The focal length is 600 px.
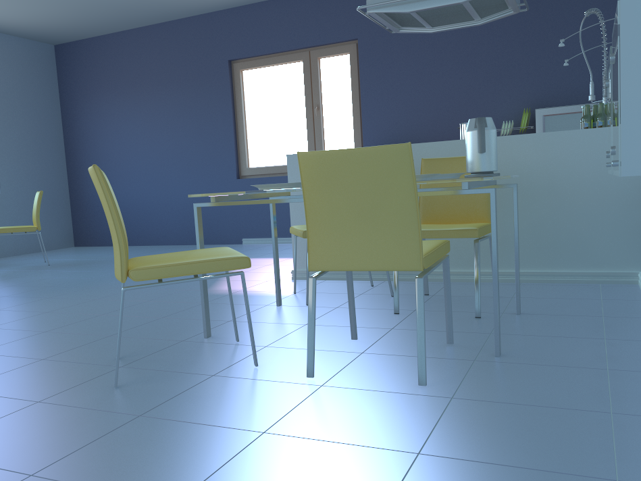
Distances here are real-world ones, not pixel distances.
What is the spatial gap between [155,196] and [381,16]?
414 cm

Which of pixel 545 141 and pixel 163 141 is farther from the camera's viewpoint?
pixel 163 141

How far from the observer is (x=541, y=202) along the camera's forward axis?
321 cm

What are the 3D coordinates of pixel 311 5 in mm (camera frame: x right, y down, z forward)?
(-94, -2322, 5949)

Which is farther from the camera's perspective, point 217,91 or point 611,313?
point 217,91

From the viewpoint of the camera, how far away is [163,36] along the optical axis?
670 centimetres

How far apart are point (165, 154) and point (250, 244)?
151 cm

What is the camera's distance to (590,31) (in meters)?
4.98

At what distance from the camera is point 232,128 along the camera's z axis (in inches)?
254

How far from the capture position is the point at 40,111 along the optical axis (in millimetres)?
7165

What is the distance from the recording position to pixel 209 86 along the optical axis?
6.53m

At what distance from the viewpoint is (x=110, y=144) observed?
23.5ft

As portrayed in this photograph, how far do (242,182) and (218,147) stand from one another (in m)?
0.49

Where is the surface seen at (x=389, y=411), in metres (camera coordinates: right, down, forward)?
(0.18, 0.45, 1.56)

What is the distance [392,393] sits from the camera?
5.54 ft

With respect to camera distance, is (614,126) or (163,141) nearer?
(614,126)

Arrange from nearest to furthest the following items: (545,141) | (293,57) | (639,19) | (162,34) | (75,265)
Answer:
1. (639,19)
2. (545,141)
3. (75,265)
4. (293,57)
5. (162,34)

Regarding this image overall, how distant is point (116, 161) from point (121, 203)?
0.50 metres

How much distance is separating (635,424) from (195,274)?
50.7 inches

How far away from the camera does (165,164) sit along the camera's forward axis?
6.88 meters

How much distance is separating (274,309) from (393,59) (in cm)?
353

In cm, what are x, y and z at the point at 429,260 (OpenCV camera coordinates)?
(33, 6, 182)

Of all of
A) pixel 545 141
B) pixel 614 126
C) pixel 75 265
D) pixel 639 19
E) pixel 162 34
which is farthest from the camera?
pixel 162 34
